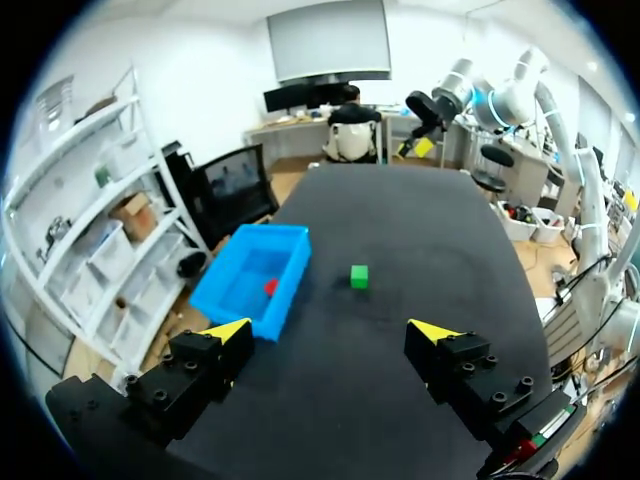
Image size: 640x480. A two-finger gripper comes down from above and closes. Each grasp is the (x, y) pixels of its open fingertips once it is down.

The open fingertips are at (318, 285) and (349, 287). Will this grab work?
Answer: No

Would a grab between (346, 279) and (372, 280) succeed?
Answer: Yes

